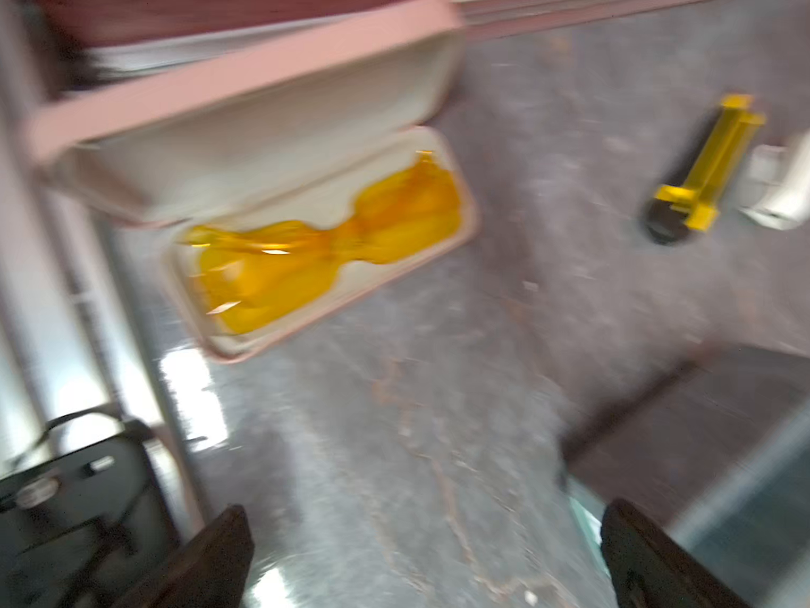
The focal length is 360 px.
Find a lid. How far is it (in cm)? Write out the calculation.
Pixel: (171, 147)
Opposite edges: (55, 182), (456, 65)
Apparent span = sqrt((456 - 55)**2 + (182 - 65)**2) = 418 px
Real span ~ 16.4 cm
Distance from the camera = focal length * real span / apparent span = 360 * 16.4 / 418 = 14.1 cm
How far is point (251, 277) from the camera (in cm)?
17.9
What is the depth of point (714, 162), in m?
0.262
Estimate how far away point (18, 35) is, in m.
0.177
